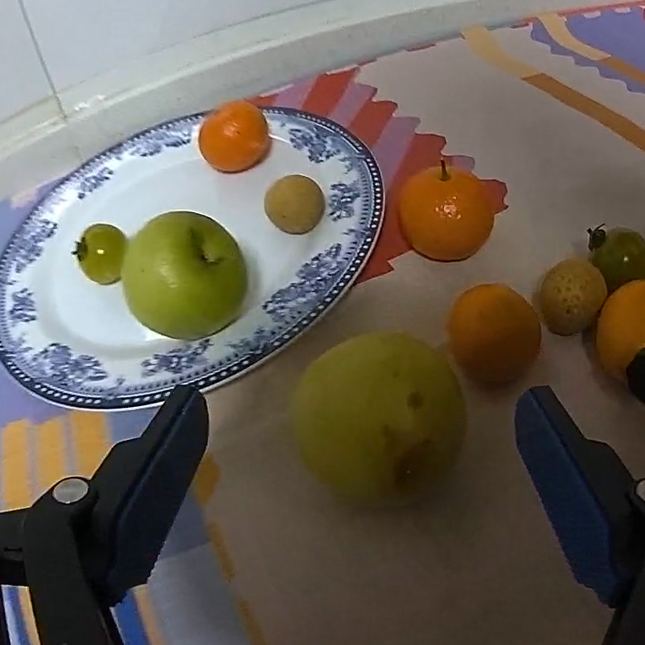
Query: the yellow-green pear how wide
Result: 45mm
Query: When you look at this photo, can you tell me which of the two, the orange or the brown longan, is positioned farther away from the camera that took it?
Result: the orange
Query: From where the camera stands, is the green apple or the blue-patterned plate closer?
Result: the green apple
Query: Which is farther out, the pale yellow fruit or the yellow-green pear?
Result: the pale yellow fruit
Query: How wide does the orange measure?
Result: 40mm
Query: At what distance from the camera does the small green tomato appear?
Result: 209mm
